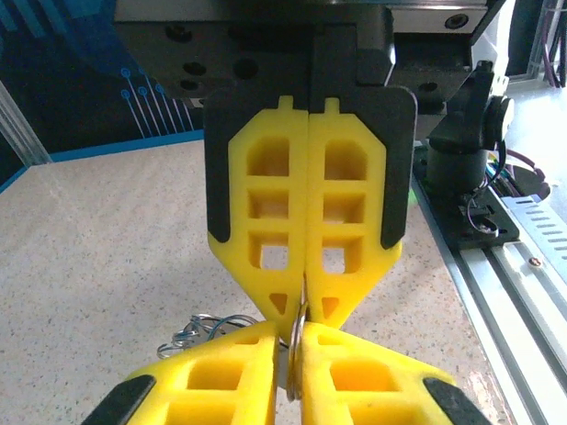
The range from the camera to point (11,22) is 62.2 cm.
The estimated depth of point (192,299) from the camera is 37.3 cm.
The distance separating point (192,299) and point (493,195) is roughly 35.1 cm.
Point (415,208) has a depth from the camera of 41.8 cm.
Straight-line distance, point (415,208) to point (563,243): 14.2 cm.
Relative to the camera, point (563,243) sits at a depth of 34.1 cm.
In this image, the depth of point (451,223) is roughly 37.8 cm.
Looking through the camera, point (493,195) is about 40.0 cm away.
